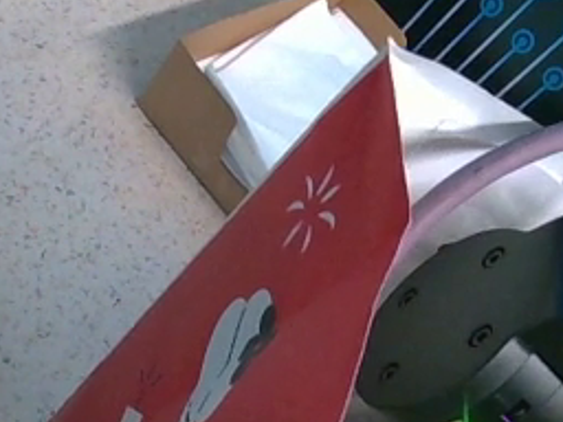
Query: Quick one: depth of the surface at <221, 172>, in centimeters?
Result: Close to 52.0 centimeters.
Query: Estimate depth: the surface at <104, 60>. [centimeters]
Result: It's 54.9 centimeters away.
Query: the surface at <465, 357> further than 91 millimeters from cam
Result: yes
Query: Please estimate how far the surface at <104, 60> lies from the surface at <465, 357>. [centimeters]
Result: Around 41.0 centimeters, point to point.
